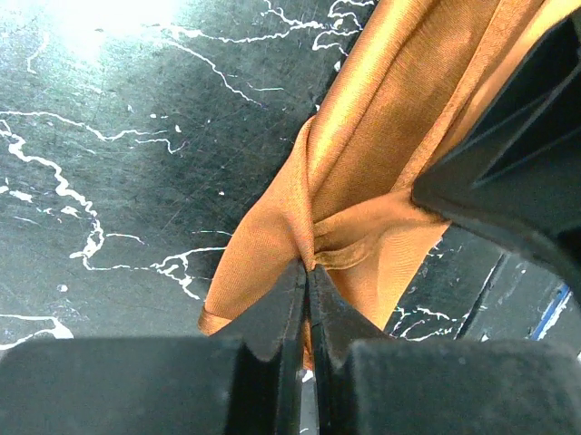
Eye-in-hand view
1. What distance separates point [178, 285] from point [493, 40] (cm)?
16.2
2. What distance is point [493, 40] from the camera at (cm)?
15.0
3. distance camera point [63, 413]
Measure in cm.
3.0
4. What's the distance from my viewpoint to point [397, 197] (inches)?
6.4
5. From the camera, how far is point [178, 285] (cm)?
16.7
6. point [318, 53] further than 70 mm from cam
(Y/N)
Y
